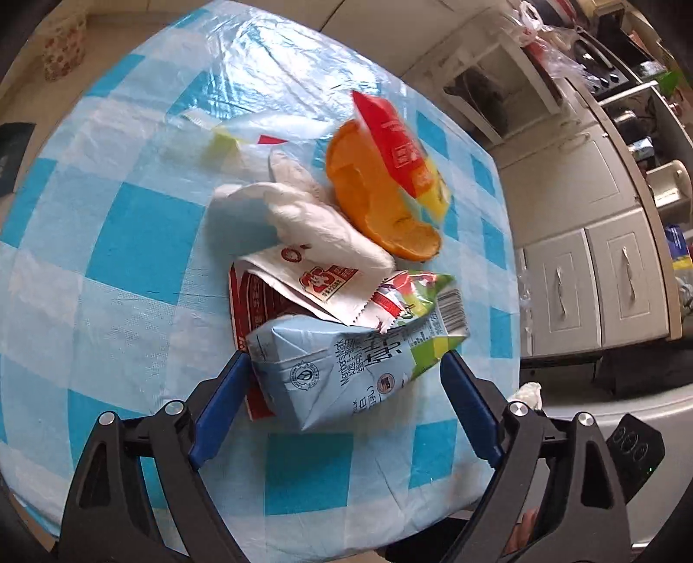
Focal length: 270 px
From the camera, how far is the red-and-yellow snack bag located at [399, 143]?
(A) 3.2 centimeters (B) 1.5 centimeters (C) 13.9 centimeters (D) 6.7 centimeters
(C) 13.9 centimeters
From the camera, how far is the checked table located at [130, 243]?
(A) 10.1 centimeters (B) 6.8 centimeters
(A) 10.1 centimeters
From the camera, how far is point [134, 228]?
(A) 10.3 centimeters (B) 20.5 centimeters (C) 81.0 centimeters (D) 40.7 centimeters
(A) 10.3 centimeters
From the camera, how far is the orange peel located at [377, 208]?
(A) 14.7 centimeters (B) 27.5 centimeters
(A) 14.7 centimeters
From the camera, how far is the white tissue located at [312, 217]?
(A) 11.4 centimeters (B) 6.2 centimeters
(A) 11.4 centimeters
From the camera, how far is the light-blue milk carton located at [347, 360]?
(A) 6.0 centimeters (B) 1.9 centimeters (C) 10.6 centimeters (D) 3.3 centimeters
(C) 10.6 centimeters
